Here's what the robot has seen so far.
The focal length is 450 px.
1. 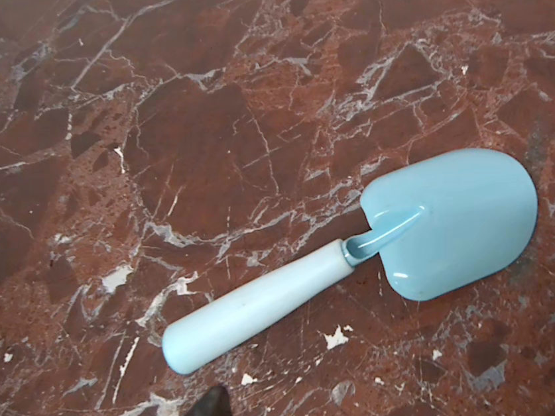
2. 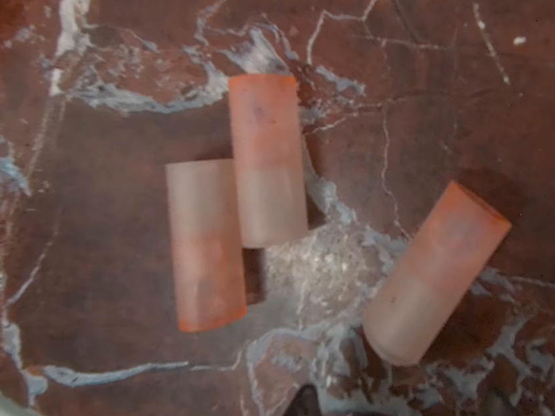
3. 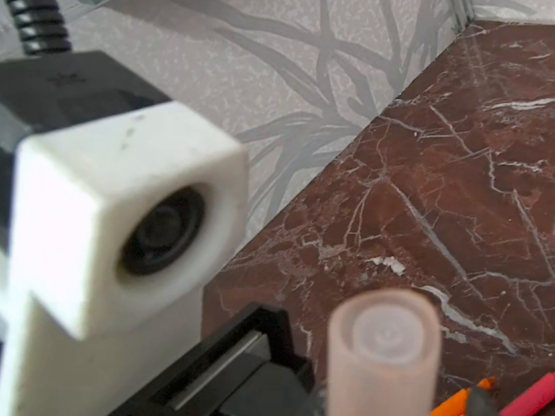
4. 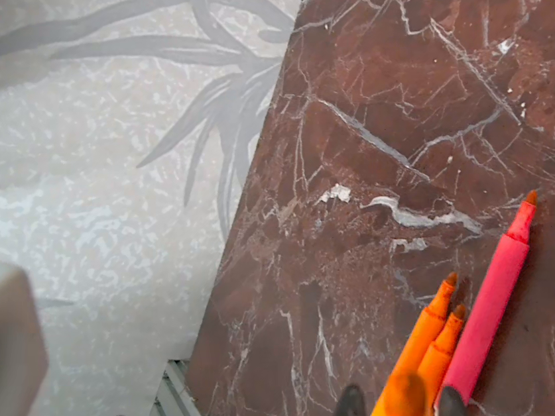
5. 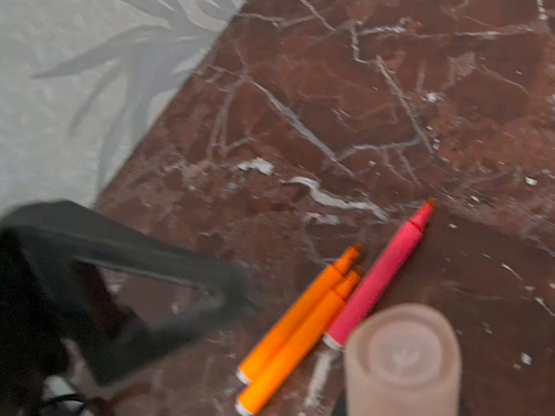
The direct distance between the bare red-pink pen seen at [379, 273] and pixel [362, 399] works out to 27 centimeters.
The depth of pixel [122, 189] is 59 centimeters.
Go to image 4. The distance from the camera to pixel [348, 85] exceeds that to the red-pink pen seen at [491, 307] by 21 centimeters.
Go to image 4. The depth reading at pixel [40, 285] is 59 centimeters.
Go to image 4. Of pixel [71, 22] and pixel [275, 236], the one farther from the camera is pixel [71, 22].
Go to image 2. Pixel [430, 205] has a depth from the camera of 10 centimeters.
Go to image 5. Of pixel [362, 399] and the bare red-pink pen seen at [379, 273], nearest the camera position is pixel [362, 399].
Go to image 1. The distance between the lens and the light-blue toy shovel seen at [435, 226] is 21 centimeters.
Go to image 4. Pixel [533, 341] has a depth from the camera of 21 centimeters.
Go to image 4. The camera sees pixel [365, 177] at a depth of 37 centimeters.
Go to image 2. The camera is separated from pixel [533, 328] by 9 centimeters.
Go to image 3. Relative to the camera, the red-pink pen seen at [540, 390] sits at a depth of 32 centimeters.
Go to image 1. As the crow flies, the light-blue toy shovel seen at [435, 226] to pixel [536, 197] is 5 centimeters.
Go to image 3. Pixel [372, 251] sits 52 centimeters from the camera.
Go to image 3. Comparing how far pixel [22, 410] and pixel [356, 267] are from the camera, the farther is pixel [356, 267].
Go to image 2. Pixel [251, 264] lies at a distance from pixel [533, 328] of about 7 centimeters.
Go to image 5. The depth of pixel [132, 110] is 68 centimeters.
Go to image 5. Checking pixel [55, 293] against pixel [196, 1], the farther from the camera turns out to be pixel [196, 1].
